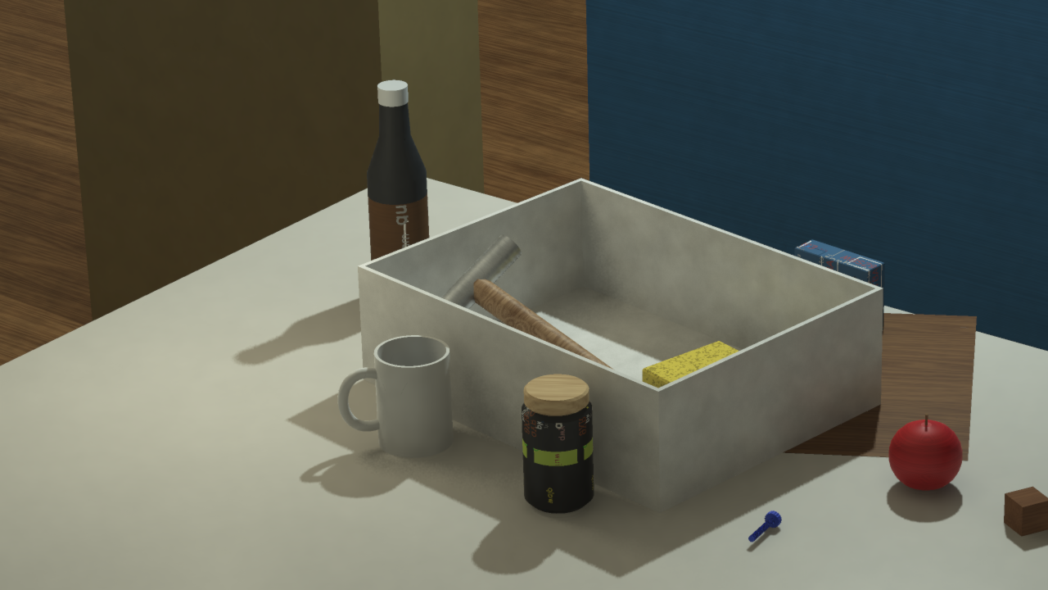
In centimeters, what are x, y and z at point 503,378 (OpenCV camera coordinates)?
(-1.9, 7.7, 304.3)

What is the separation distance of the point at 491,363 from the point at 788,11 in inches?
33.39

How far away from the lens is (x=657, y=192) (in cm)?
394.6

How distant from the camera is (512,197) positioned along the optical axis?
556.3 cm

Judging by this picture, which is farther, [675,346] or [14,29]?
[14,29]

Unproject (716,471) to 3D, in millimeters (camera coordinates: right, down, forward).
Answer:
(174, 159, 2977)

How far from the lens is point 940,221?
12.132ft

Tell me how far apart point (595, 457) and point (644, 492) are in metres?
0.063

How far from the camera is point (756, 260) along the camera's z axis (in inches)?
125.28

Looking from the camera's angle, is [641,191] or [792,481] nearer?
[792,481]

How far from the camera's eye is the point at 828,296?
3.124 metres

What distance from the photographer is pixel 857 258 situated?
3.253 m

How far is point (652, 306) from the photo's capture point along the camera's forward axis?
3.314 m

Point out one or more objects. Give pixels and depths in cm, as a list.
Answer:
- mug (407, 397): 302.4 cm
- block (1026, 511): 287.2 cm

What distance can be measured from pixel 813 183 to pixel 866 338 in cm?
73.4

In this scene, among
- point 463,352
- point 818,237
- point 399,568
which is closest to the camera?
point 399,568

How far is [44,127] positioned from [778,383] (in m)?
3.136

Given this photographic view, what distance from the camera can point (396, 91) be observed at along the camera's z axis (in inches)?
128.78
